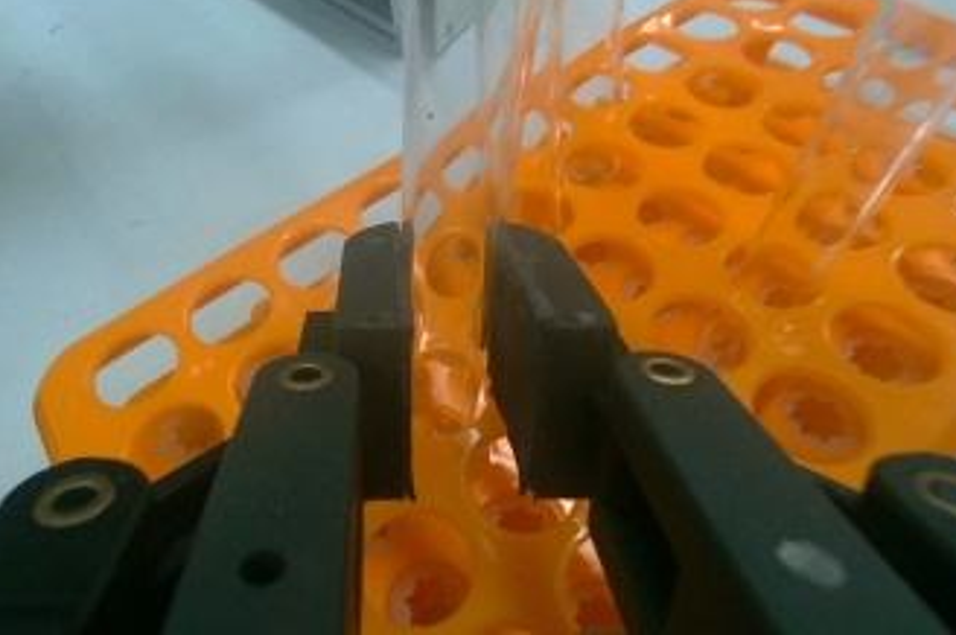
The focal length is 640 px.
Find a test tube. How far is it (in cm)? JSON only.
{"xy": [948, 13], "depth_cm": 8.1}
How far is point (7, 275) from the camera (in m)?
0.224
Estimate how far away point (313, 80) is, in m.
0.279
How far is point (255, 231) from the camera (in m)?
0.223
